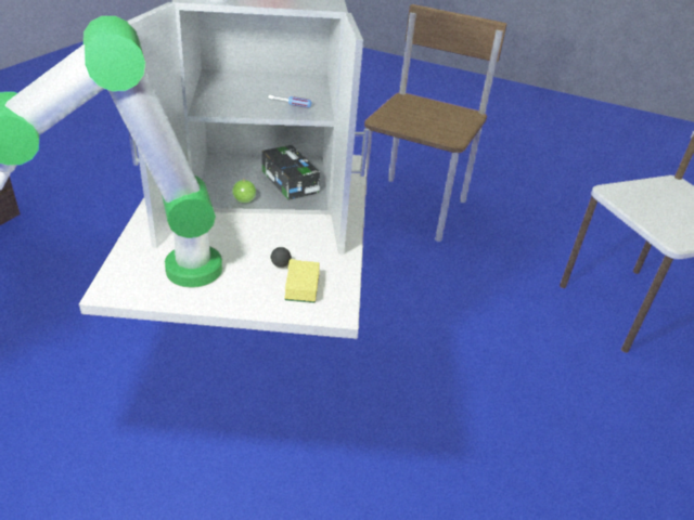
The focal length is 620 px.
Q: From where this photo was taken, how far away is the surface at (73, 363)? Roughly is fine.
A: ~2.0 metres
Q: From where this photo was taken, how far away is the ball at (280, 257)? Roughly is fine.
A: ~1.4 metres
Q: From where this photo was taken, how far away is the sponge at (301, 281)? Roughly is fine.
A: ~1.3 metres
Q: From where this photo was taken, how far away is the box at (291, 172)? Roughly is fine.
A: ~1.6 metres
